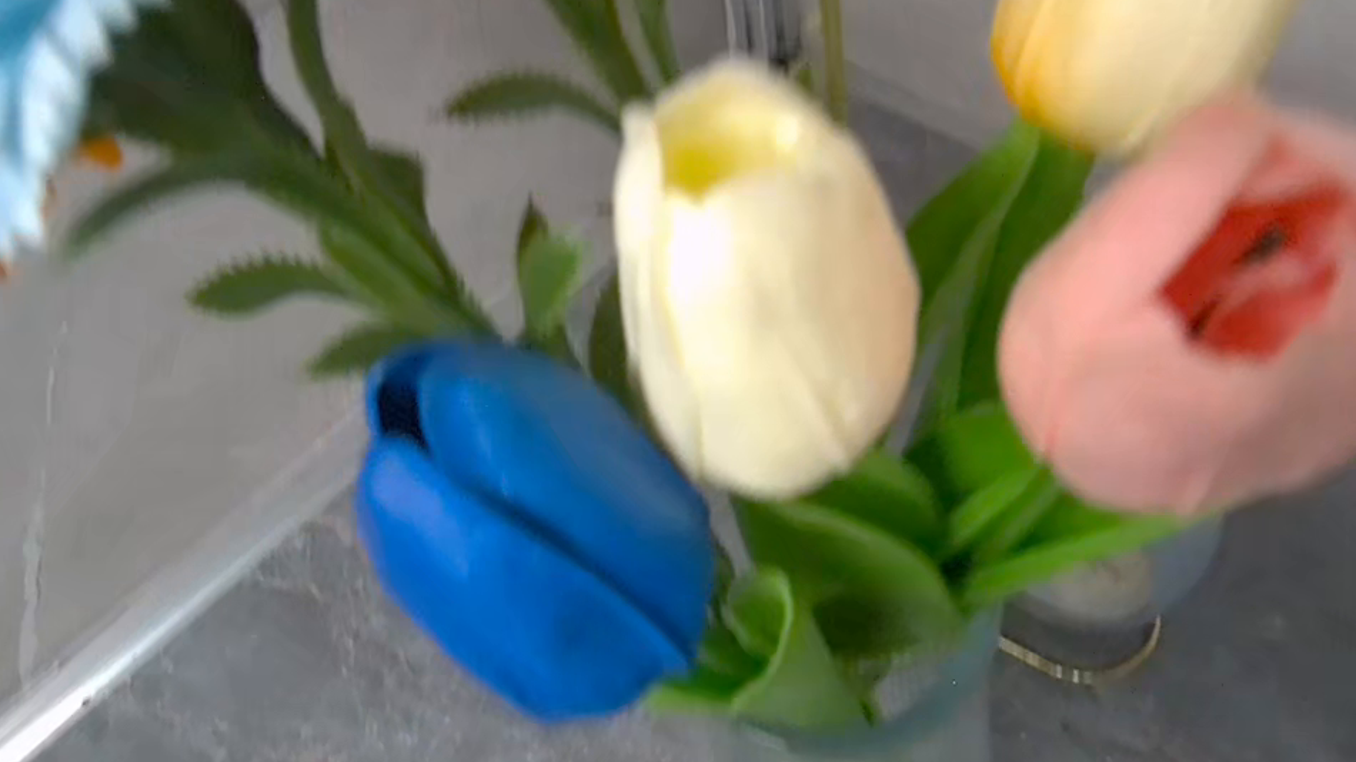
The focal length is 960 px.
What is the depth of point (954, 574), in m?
0.15
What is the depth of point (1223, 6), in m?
0.11
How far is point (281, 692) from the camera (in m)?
0.44
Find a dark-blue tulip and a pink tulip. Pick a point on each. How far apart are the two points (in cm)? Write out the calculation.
Dark-blue tulip: at (528, 538), depth ≈ 8.8 cm
Pink tulip: at (1222, 307), depth ≈ 8.0 cm
Difference in the image plane ≈ 6.2 cm
Depth difference = 8.8 - 8.0 = 0.8 cm
Straight-line distance = sqrt(difference in the image plane^2 + depth difference^2) = sqrt(6.2^2 + 0.8^2) = 6.3 cm
